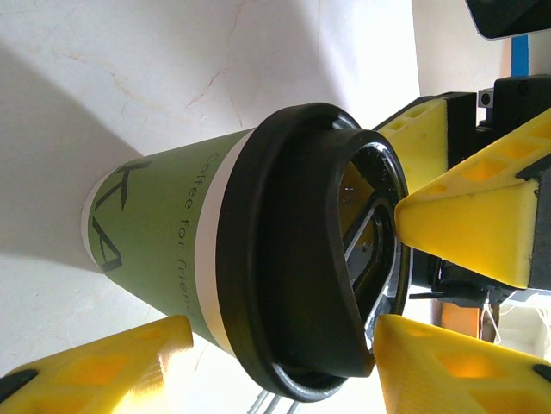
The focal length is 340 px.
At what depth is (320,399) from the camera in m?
0.097

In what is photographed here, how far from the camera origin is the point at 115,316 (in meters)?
0.166

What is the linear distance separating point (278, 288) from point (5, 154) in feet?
0.397

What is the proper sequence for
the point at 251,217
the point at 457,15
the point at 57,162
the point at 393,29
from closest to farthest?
the point at 251,217
the point at 57,162
the point at 393,29
the point at 457,15

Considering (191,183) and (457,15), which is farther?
(457,15)

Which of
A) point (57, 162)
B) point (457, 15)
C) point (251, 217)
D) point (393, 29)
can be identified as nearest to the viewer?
point (251, 217)

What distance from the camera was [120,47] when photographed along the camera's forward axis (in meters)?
0.161

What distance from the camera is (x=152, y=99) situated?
0.578ft

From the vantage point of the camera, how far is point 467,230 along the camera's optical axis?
4.00 inches

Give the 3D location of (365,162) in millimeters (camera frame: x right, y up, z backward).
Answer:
(29, 14, -108)

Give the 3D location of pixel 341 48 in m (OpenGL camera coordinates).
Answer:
(0.066, 0.159, -0.339)

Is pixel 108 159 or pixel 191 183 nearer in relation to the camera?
pixel 191 183

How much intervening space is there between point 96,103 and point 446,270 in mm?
369

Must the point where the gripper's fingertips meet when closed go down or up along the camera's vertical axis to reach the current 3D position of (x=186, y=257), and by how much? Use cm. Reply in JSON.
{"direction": "up", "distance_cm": 2.2}

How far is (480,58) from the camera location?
21.59 inches

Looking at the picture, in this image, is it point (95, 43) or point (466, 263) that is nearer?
point (466, 263)

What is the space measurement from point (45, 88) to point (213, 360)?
0.179 m

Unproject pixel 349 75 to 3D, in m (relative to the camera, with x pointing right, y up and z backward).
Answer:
(0.077, 0.138, -0.356)

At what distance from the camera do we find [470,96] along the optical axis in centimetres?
16.4

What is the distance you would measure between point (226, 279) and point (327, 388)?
0.048m

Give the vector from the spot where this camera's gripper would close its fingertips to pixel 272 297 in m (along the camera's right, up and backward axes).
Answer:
(-0.002, 0.013, 0.012)

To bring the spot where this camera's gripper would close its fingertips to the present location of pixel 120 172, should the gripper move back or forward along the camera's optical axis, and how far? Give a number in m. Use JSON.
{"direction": "forward", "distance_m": 0.046}

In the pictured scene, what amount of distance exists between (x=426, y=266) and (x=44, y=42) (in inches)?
15.70

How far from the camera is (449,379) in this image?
0.060 m

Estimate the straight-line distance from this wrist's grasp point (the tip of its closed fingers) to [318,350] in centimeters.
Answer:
1.6

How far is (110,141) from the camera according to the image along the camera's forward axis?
160mm

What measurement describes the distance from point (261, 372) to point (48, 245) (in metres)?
0.112
